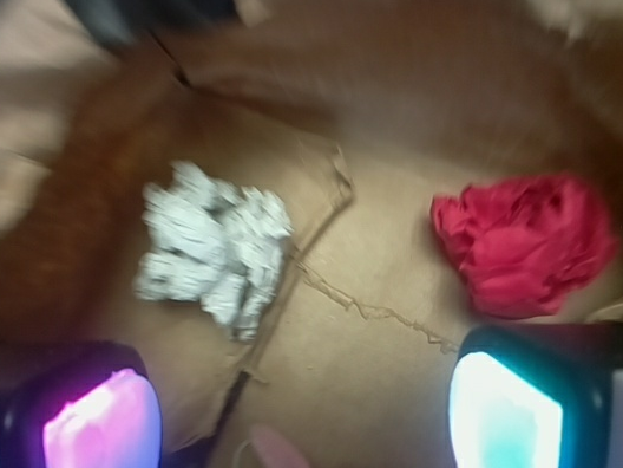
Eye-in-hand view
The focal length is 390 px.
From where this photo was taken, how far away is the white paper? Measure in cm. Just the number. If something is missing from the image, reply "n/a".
11.8
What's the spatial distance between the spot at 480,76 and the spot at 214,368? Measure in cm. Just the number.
15.3
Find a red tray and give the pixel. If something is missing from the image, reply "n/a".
n/a
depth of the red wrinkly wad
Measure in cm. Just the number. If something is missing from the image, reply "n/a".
12.0
